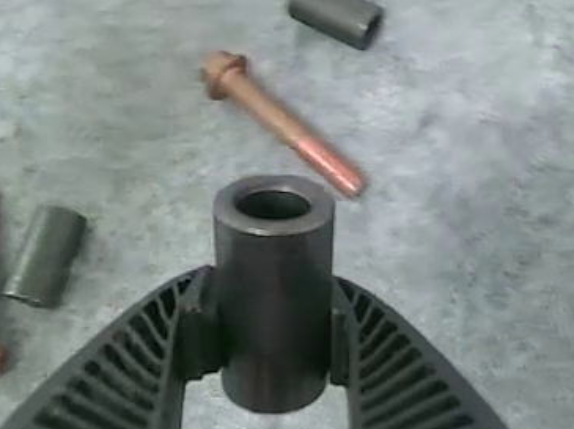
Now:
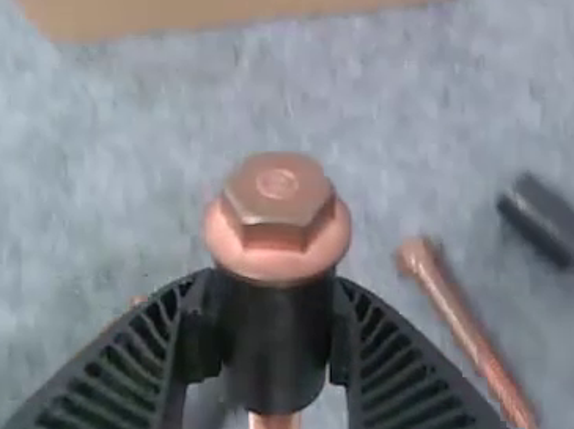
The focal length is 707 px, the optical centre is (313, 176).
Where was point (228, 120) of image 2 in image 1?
[31, 14]
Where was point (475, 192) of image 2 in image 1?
[273, 12]
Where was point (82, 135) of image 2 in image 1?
out of view
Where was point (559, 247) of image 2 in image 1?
[346, 25]
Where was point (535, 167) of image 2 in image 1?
out of view
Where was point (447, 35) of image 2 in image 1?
out of view
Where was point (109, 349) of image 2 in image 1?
on the gripper
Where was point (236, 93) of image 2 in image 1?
out of view
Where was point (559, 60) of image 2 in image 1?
out of view
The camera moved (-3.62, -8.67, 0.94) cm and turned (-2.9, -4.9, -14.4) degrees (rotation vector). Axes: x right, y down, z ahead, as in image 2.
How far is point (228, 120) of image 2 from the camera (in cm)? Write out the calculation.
Same point in image 1: (31, 14)
Lens distortion: small
Corrected for the turn = (31, 14) rotated by (2.9, 4.9, 14.4) degrees = (147, -76)
Parallax in y = -76 − 120 = -196 px
Pixels from centre = -76 − 176 = -252 px
Depth = (focal length × move down − pixels from centre × move ahead) / parallax = (707 × (-8.67) − (-252) × 0.94) / (-196) = (-6129.69 − (-236.88)) / (-196) = -5892.81 / (-196) = 30.1 cm
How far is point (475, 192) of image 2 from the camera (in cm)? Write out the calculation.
Same point in image 1: (273, 12)
Lens distortion: small
Corrected for the turn = (273, 12) rotated by (2.9, 4.9, 14.4) degrees = (380, -23)
Parallax in y = -23 − 192 = -215 px
Pixels from centre = -23 − 176 = -199 px
Depth = (focal length × move down − pixels from centre × move ahead) / parallax = (707 × (-8.67) − (-199) × 0.94) / (-215) = (-6129.69 − (-187.06)) / (-215) = -5942.63 / (-215) = 27.6 cm
